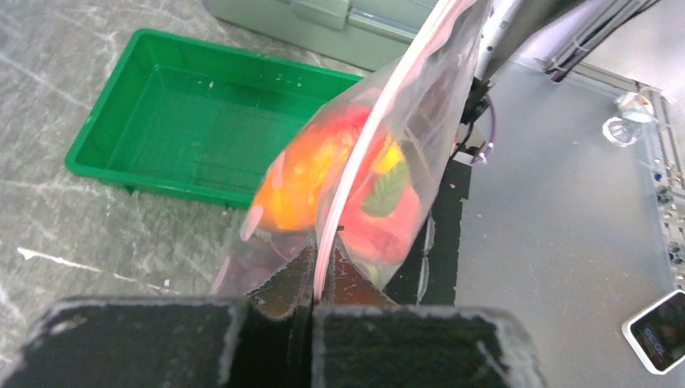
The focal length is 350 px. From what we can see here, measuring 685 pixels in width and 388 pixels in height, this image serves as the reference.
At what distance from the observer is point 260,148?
53.2 cm

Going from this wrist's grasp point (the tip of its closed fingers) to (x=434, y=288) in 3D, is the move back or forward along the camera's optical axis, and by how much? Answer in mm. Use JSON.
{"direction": "forward", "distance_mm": 340}

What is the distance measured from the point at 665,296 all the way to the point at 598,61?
545mm

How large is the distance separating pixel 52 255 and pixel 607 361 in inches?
29.84

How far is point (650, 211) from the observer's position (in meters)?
0.642

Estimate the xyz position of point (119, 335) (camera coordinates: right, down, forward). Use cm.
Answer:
(-2.1, 1.3, 3.2)

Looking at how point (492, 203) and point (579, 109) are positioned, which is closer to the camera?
point (492, 203)

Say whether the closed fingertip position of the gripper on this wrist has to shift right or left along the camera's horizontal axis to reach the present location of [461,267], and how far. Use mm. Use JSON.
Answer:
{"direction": "right", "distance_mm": 183}

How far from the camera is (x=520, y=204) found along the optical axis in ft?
1.919

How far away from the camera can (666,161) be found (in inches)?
27.90

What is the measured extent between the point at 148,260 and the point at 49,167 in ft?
0.620

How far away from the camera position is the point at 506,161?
2.029ft

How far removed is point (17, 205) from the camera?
0.430 meters

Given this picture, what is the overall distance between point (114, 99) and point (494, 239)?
0.585 meters

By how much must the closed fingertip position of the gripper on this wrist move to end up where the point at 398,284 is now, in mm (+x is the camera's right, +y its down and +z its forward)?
(85, 105, 335)

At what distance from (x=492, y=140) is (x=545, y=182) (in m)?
0.119

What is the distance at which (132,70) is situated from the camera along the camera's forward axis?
0.495 m

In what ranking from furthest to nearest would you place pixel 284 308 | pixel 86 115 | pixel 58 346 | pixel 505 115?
pixel 505 115 > pixel 86 115 > pixel 284 308 > pixel 58 346

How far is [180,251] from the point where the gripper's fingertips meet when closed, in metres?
0.363

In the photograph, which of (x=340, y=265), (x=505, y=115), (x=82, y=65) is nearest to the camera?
(x=340, y=265)

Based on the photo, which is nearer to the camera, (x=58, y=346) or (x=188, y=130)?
(x=58, y=346)

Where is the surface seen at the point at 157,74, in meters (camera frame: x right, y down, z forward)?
(-0.292, -0.192, 0.547)

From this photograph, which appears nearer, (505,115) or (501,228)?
(501,228)

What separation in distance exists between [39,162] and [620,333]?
2.842 ft

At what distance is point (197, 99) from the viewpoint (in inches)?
21.48

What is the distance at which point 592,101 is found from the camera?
0.741 metres

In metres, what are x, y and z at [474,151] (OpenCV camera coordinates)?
(0.230, -0.077, 0.603)
